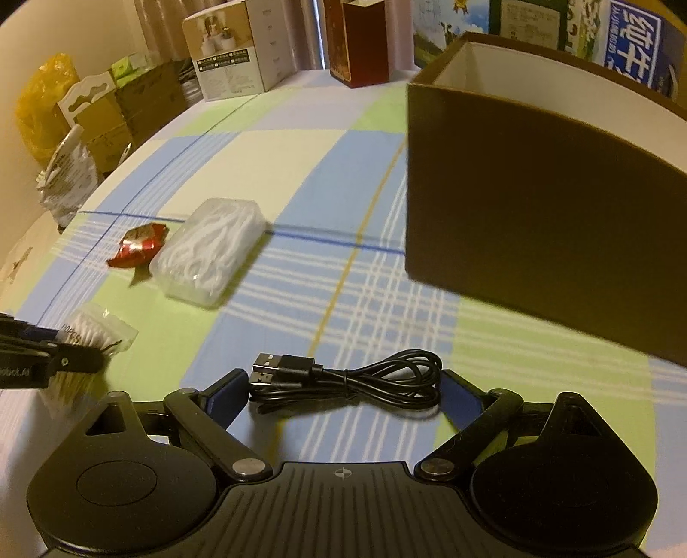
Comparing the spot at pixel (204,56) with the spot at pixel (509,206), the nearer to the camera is the spot at pixel (509,206).
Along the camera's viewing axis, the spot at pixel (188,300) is 20.7 cm out.
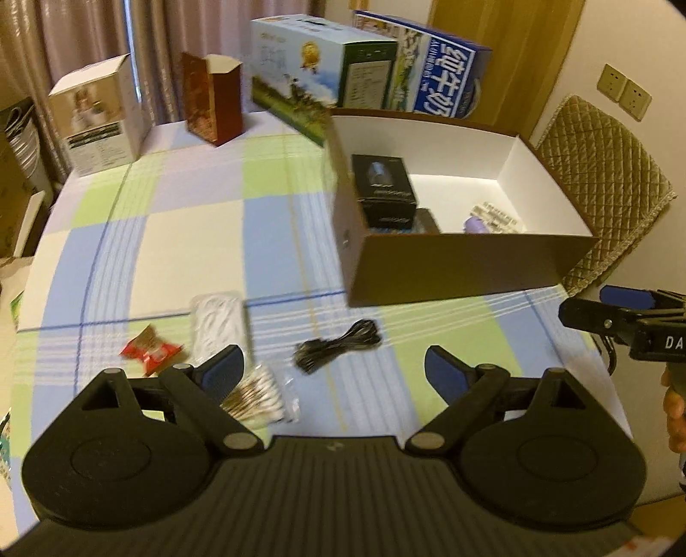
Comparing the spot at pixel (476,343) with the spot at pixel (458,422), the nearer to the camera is the spot at pixel (458,422).
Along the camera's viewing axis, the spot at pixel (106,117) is 38.0 cm out.
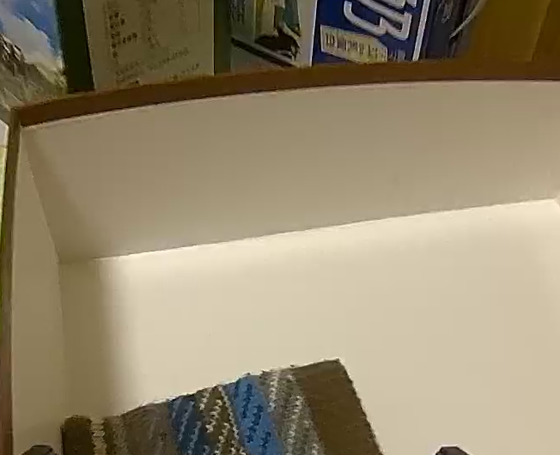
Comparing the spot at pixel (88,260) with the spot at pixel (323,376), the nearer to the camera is the spot at pixel (323,376).
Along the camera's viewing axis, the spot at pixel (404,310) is 35.7 cm out.
